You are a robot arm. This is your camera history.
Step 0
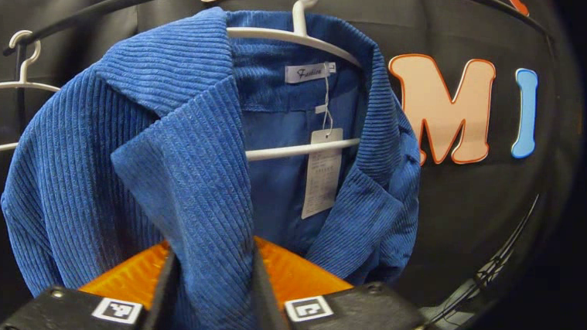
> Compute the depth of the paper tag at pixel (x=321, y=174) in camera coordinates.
Around 204 millimeters.
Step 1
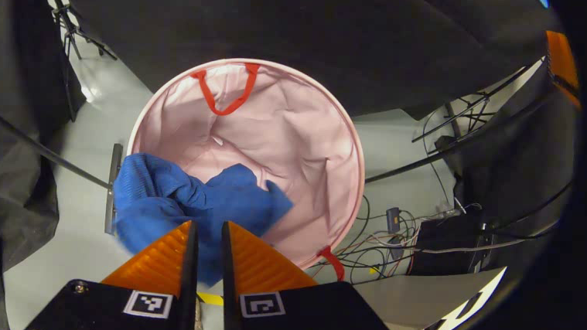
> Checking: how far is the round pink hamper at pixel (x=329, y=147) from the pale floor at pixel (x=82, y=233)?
Around 660 millimeters.
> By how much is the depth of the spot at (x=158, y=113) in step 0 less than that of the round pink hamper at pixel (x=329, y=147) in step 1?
329 millimeters.
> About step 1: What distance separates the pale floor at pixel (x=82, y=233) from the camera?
Around 468 millimeters.
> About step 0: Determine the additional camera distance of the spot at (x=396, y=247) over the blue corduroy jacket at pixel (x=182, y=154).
Around 180 millimeters.
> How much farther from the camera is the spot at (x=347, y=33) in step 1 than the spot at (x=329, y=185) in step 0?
247 millimeters.
